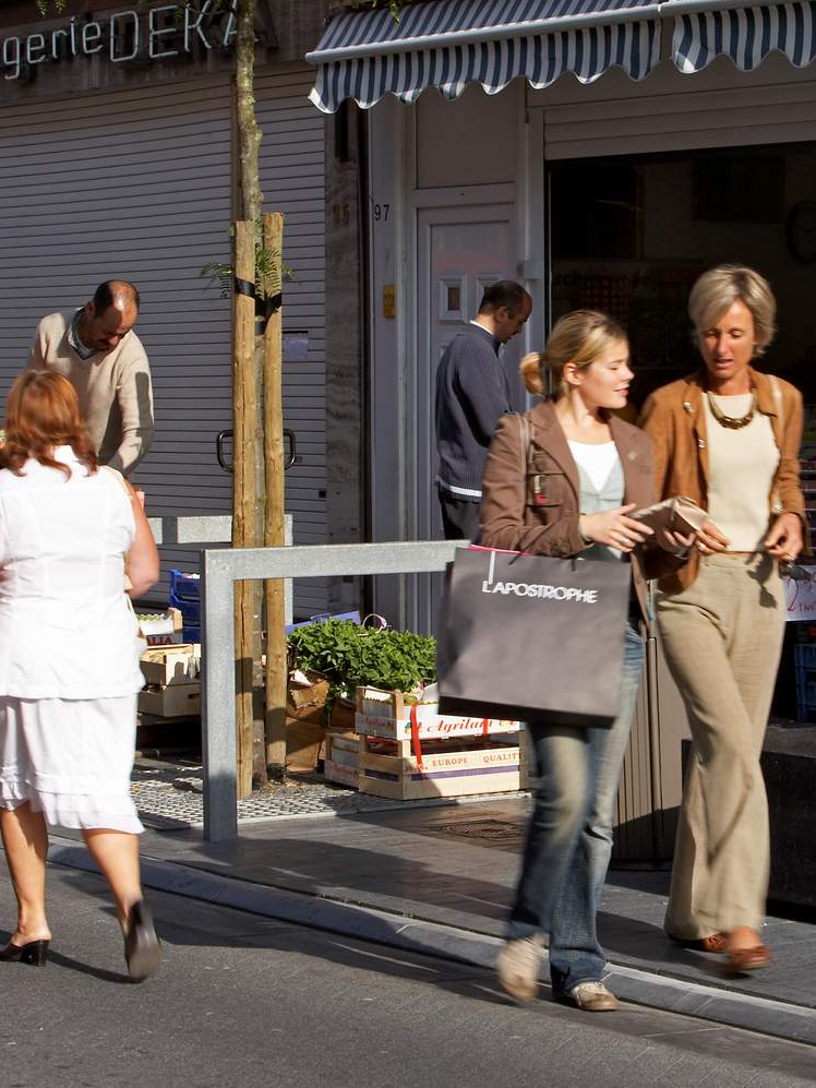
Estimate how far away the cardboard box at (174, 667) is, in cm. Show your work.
Edges: (140, 664), (200, 664)
Real size ≈ 28.4 cm
Size in the image = 200 - 140 = 60 px
Focal length ≈ 2230 px
Distance = focal length · real size / size in the image = 2230 · 28.4 / 60 = 1055.5 cm
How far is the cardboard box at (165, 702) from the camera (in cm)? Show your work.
Edges: (138, 705), (200, 699)
Real size ≈ 30.0 cm
Size in the image = √((200 - 138)² + (705 - 699)²) = 62 px
Distance = focal length · real size / size in the image = 2230 · 30.0 / 62 = 1079.0 cm
